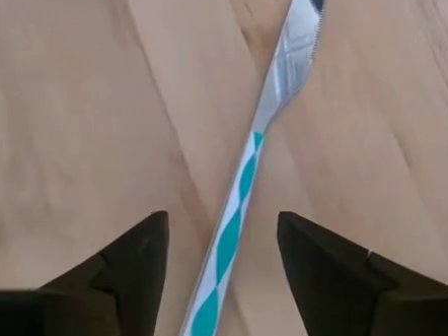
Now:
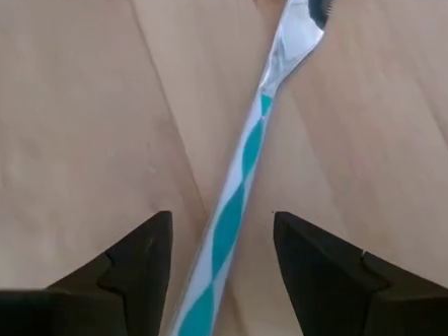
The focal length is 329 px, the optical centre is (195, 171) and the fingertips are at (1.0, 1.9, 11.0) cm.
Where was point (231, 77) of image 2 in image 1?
[229, 115]
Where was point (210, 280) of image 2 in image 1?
[215, 284]
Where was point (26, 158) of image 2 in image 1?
[63, 187]
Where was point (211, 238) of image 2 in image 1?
[216, 249]
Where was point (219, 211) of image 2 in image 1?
[222, 228]
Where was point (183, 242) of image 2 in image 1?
[192, 253]
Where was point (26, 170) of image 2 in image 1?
[64, 196]
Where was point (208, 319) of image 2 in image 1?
[213, 319]
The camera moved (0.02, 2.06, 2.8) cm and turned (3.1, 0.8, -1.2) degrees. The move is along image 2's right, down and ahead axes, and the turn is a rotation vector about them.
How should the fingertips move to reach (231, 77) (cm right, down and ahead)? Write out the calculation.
In image 1: (229, 115)
Lens distortion: small
With the camera's turn undone = (229, 115) rotated by (-3.1, -0.8, 1.2) degrees = (225, 134)
Disparity in y = 134 - 77 = 57 px
Pixels from centre = 134 - 171 = -37 px
Depth = (focal length · move down - pixels from centre · move ahead) / disparity = (329 · 2.06 - (-37) · 2.8) / 57 = (677.74 - (-103.6)) / 57 = 781.34 / 57 = 13.7 cm
Right of the camera = (x - centre x) · depth / focal length = (231 - 195) · 13.7 / 329 = 1.5 cm
Down from the camera = (y - centre y) · depth / focal length = (77 - 171) · 13.7 / 329 = -3.9 cm
Offset = (right, down, depth) - fingertips = (1.5, -3.9, 13.7) - (1.0, 1.9, 11.0) = (0.5, -5.8, 2.7) cm
Would the fingertips close on that exact spot? no
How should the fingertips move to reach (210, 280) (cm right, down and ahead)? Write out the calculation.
In image 1: (215, 284)
Lens distortion: small
With the camera's turn undone = (215, 284) rotated by (-3.1, -0.8, 1.2) degrees = (208, 305)
Disparity in y = 305 - 280 = 25 px
Pixels from centre = 305 - 171 = 134 px
Depth = (focal length · move down - pixels from centre · move ahead) / disparity = (329 · 2.06 - 134 · 2.8) / 25 = (677.74 - 375.2) / 25 = 302.54 / 25 = 12.1 cm
Right of the camera = (x - centre x) · depth / focal length = (210 - 195) · 12.1 / 329 = 0.6 cm
Down from the camera = (y - centre y) · depth / focal length = (280 - 171) · 12.1 / 329 = 4.0 cm
Offset = (right, down, depth) - fingertips = (0.6, 4.0, 12.1) - (1.0, 1.9, 11.0) = (-0.4, 2.1, 1.1) cm
Would the fingertips close on that exact spot? no
